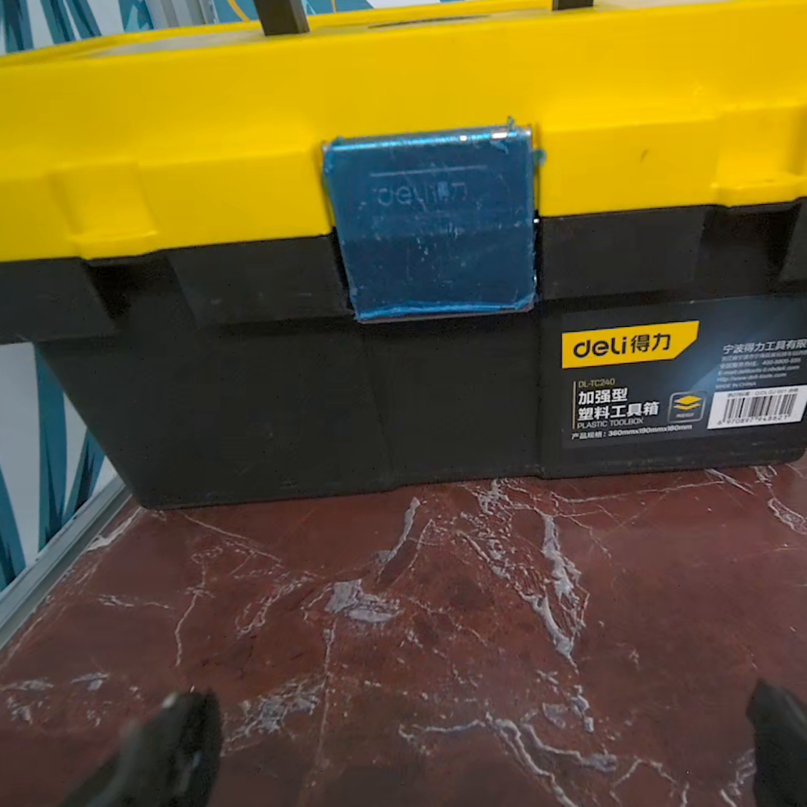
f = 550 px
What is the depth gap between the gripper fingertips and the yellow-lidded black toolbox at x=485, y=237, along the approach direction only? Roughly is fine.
Looks like 12 cm.
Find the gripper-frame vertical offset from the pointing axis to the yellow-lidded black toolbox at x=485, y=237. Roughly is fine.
Move the gripper 5 cm up.
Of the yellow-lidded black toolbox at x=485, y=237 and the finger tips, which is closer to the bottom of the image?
The finger tips are nearer the bottom of the image than the yellow-lidded black toolbox at x=485, y=237.
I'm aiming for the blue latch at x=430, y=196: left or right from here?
Left for the blue latch at x=430, y=196.
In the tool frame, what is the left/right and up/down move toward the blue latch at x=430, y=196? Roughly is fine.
Shift 2 cm left and 6 cm up.
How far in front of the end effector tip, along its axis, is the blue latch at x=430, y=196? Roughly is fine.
Approx. 12 cm.
